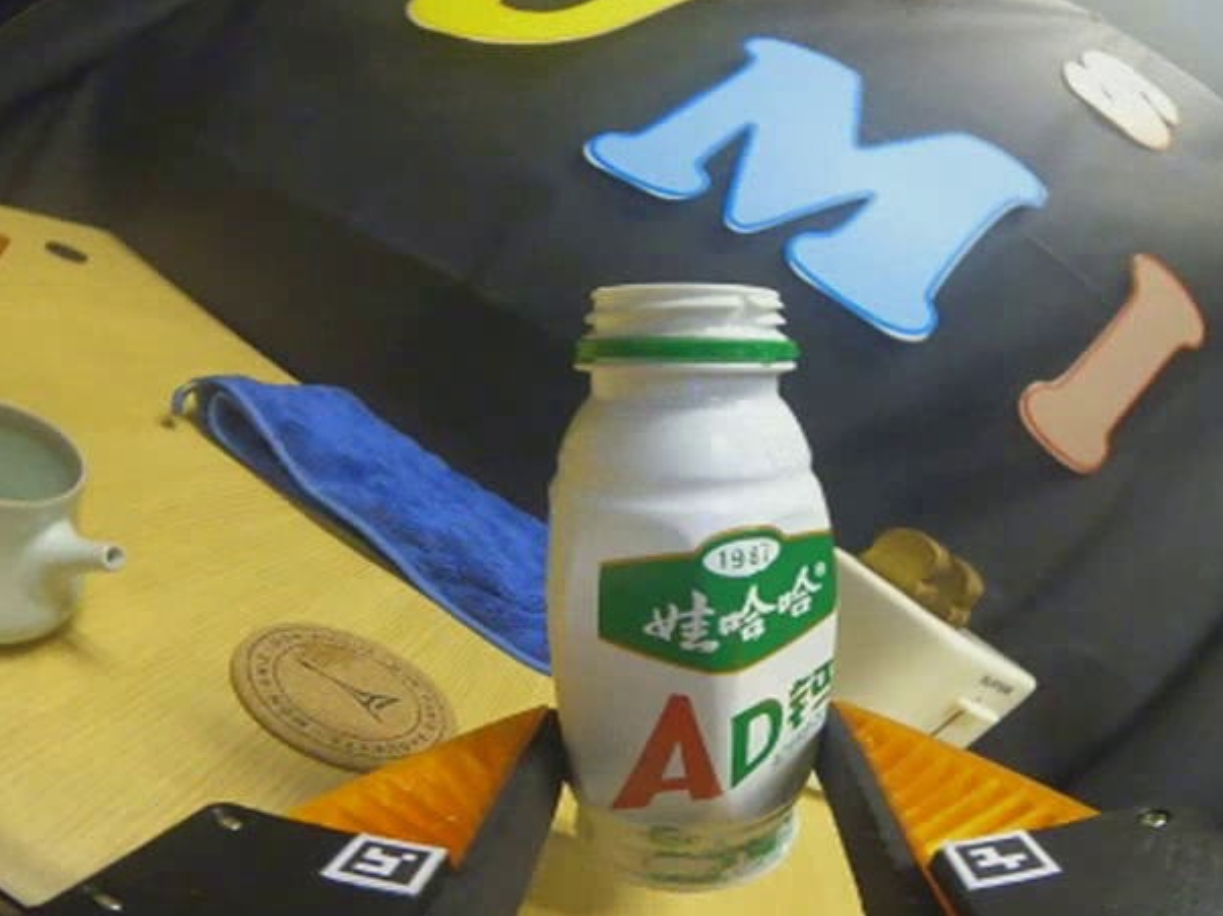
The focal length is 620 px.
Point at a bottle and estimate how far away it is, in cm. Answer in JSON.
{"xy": [687, 502], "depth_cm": 10.0}
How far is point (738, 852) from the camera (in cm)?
12.4
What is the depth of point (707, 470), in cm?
10.1
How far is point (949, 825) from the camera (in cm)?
8.2
